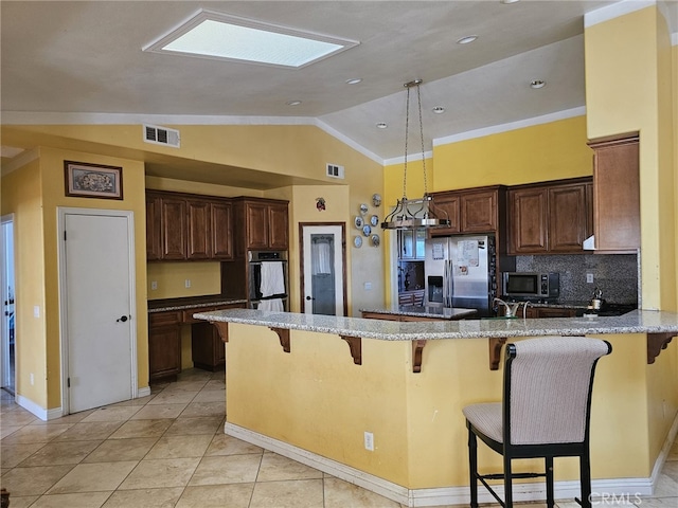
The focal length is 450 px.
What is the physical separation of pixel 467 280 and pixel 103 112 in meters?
4.57

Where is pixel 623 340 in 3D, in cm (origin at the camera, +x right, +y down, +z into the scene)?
(172, 52, 269)

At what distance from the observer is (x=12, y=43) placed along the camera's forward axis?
108 inches

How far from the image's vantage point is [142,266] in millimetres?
5012

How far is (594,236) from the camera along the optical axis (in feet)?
10.9

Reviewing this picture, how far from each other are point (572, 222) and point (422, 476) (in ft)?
12.5

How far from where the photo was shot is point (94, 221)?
462 centimetres

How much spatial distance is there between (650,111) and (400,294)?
540 cm

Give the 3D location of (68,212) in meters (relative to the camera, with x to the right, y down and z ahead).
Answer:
(-2.69, -0.42, 4.42)

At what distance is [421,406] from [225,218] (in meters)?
4.24

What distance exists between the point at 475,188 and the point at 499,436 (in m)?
4.16

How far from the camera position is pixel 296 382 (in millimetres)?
3254

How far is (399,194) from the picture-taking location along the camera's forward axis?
7285mm

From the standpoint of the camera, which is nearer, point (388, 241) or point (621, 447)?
point (621, 447)

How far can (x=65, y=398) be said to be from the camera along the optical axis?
14.4ft

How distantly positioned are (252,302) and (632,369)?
14.8 ft

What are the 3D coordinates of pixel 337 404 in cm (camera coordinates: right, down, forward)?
(-1, 102, 300)

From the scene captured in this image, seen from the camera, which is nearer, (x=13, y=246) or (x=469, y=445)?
(x=469, y=445)

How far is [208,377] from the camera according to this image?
5703mm

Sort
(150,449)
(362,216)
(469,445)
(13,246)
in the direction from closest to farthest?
1. (469,445)
2. (150,449)
3. (13,246)
4. (362,216)

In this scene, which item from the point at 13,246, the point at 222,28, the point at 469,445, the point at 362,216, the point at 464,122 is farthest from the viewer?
the point at 362,216

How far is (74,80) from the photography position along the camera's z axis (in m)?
3.42
